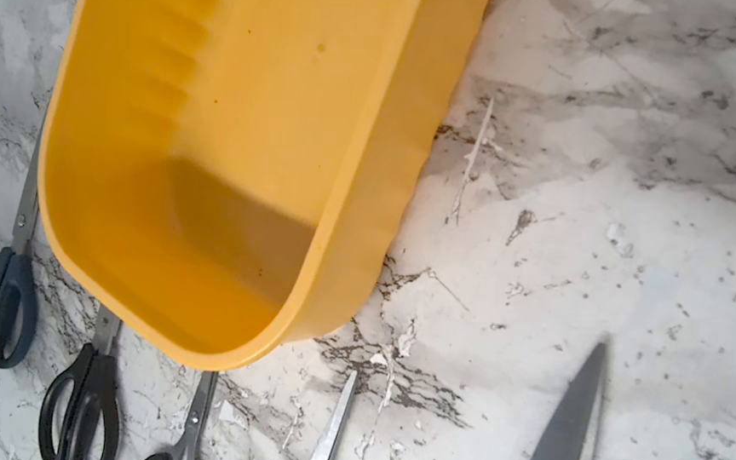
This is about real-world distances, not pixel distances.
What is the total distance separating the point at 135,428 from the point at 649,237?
0.268 meters

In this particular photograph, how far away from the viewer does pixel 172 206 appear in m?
0.289

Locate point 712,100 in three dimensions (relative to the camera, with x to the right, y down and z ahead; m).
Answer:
(0.109, -0.037, 0.189)

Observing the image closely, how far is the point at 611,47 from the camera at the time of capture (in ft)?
0.681

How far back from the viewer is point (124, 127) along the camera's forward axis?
270 mm

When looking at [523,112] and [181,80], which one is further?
[181,80]

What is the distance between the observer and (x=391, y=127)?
186 mm

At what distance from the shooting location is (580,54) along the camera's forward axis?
0.212 meters

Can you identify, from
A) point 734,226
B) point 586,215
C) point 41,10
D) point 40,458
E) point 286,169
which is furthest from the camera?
point 41,10

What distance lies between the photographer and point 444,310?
22.3 centimetres

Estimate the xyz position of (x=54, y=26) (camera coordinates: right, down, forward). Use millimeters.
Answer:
(-205, -121, 384)

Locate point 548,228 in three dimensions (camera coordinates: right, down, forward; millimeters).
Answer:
(64, 1, 208)

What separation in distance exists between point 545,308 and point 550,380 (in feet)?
0.077

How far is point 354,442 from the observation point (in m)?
0.235

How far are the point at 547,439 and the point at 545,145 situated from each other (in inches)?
3.82

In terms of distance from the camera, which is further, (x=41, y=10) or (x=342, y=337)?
(x=41, y=10)

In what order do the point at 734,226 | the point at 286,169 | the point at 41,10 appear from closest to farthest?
the point at 734,226
the point at 286,169
the point at 41,10

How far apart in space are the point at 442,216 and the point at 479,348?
50mm

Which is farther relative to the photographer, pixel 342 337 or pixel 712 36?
pixel 342 337

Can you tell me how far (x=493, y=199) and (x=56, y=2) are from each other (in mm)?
326

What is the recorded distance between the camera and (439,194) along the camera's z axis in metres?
0.231

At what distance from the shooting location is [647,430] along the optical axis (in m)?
0.183

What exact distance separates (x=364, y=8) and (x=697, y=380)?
185mm
